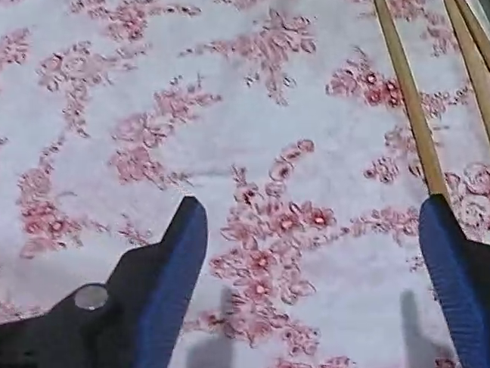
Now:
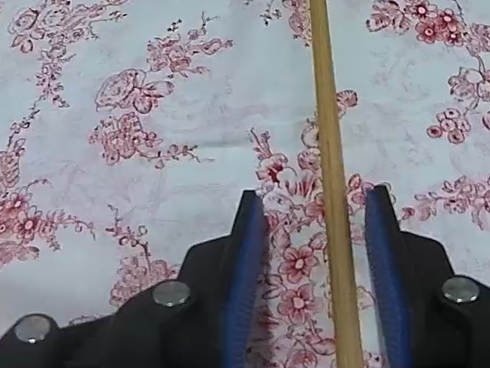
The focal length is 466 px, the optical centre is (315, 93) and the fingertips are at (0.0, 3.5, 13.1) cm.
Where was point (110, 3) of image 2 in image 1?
[123, 56]
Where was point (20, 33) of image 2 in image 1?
[46, 74]
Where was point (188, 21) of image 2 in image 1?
[187, 77]
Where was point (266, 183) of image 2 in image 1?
[241, 204]
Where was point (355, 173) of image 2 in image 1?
[308, 200]
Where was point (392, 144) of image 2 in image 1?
[337, 180]
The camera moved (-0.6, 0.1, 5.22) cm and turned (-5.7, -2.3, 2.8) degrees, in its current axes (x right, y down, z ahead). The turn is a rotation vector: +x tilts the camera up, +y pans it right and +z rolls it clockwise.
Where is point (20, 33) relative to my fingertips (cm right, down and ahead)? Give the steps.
Match in image 1: (46, 74)
Lens distortion: too large to triangulate
Depth ~ 18.5 cm
Right of the camera ~ -13.8 cm
Down from the camera ~ -2.8 cm
Offset = (right, down, depth) - fingertips = (-13.8, -2.8, 18.5) - (0.0, 3.5, 13.1) = (-13.8, -6.3, 5.4) cm
Is that point where the fingertips would close? no
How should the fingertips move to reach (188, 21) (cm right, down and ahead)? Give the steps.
Match in image 1: (187, 77)
Lens distortion: small
Without the rotation = (187, 77) rotated by (5.7, 2.3, -2.8) degrees = (204, 37)
Parallax in x = 204 - 188 = 16 px
Pixels from centre = 204 - 315 = -111 px
Depth = (focal length * move right - pixels from centre * move ahead) / parallax = (466 * (-0.6) - (-111) * 5.22) / 16 = (-279.6 - (-579.42)) / 16 = 299.82 / 16 = 18.7 cm
Right of the camera ~ -5.3 cm
Down from the camera ~ -3.0 cm
Offset = (right, down, depth) - fingertips = (-5.3, -3.0, 18.7) - (0.0, 3.5, 13.1) = (-5.3, -6.5, 5.6) cm
Is that point where the fingertips would close? no
